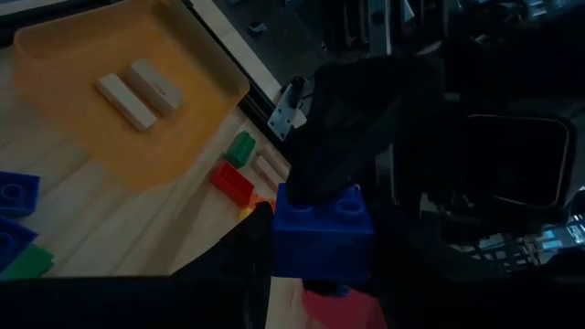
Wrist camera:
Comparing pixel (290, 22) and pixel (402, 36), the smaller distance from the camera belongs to pixel (402, 36).
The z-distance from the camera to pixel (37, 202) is 10.7 in.
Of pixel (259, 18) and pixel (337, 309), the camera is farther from pixel (259, 18).
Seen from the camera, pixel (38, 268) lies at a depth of 9.1 in.
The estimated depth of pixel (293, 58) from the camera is 108.4 in.
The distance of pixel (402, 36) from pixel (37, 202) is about 13.1 in.
